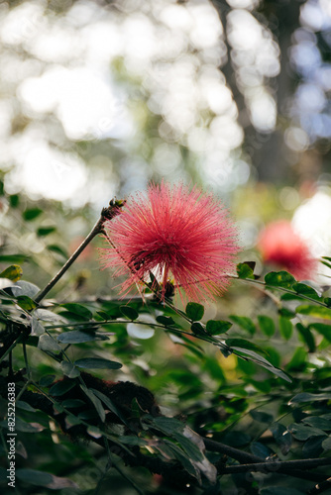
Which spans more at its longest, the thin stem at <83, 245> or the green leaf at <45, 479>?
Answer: The thin stem is bigger in reality.
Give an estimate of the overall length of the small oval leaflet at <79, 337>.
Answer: About 0.024 m, I think.
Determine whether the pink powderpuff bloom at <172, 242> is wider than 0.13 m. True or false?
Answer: false
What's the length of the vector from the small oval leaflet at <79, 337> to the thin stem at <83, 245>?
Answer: I'd say 0.047 m.
